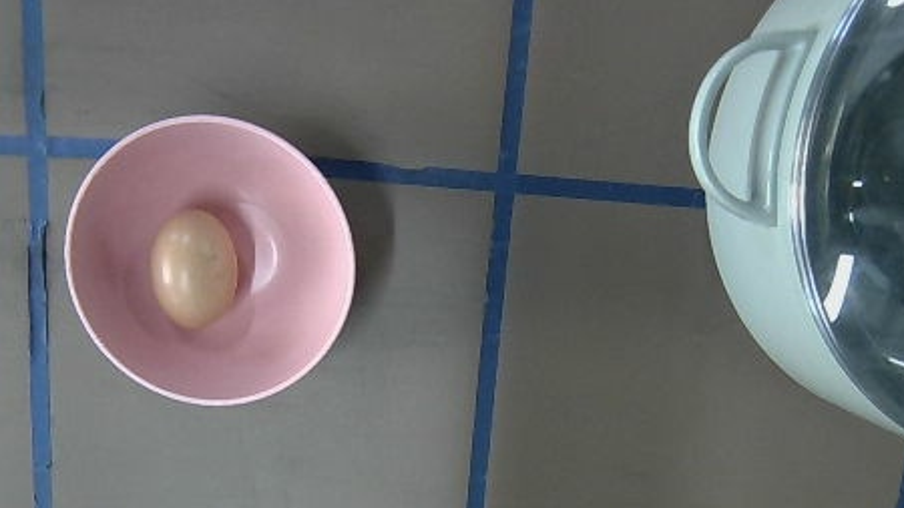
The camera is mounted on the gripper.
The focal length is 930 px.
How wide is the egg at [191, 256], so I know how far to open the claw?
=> I'd say 1.7 inches.
